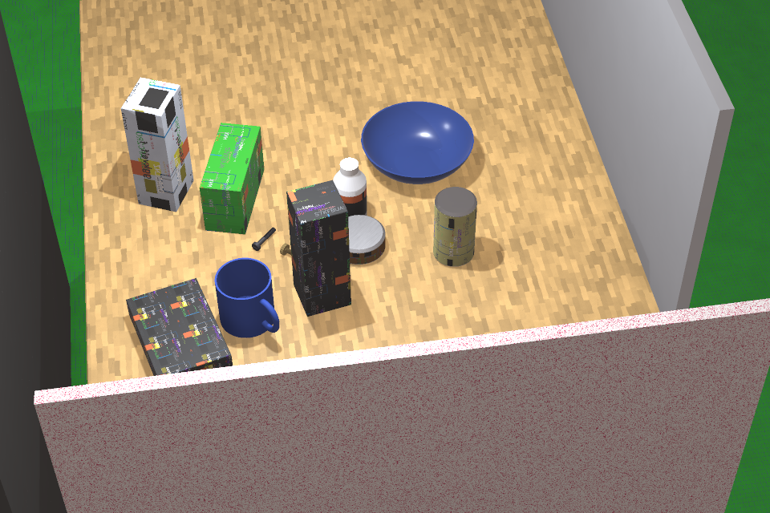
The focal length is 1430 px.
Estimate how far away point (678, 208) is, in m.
2.068
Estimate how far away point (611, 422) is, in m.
1.872
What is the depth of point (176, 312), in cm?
217.8
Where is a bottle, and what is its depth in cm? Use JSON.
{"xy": [352, 187], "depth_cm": 228.8}
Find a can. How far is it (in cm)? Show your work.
Position in the image: (455, 226)
Edge pixels: (452, 266), (456, 187)
Apparent size = sqrt((456 - 452)^2 + (266 - 187)^2) = 79 px
True size: about 13.2 cm
Distance = focal length * true size / apparent size = 1430 * 13.2 / 79 = 238.9 cm
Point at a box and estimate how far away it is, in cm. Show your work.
Position in the image: (319, 247)
Edge pixels: (291, 250), (349, 246)
Apparent size = sqrt((349 - 291)^2 + (250 - 246)^2) = 58 px
True size: about 9.2 cm
Distance = focal length * true size / apparent size = 1430 * 9.2 / 58 = 226.8 cm
